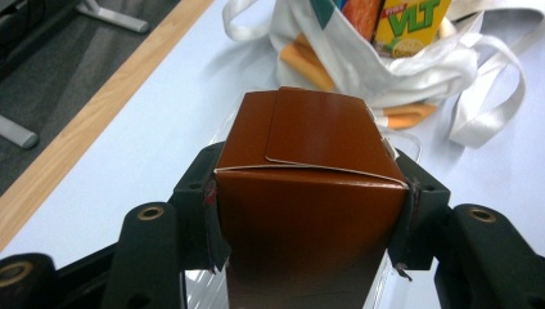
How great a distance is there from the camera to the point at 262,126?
0.313ft

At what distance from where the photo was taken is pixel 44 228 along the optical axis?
292 millimetres

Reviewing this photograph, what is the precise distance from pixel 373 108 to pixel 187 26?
1.118 ft

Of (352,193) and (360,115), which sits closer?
(352,193)

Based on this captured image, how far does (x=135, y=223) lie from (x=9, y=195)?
396 mm

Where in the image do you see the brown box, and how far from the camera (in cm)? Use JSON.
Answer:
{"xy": [309, 187], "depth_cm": 7.5}

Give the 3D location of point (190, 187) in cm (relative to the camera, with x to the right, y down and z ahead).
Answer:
(-2.2, 0.9, 7.6)

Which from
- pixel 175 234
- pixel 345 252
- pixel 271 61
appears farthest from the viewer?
pixel 271 61

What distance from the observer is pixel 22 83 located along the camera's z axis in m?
1.32

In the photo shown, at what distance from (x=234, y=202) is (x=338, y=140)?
0.124 ft

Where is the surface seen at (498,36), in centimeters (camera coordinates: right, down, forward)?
(29.4, -15.4, 36.1)

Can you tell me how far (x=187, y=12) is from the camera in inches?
18.80

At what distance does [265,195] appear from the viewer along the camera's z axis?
0.254 feet

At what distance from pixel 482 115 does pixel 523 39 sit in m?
0.16

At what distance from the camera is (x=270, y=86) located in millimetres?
355

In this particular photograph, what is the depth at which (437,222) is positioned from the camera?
7.6cm

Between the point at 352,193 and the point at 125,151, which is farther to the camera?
the point at 125,151

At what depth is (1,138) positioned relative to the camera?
1.17 meters
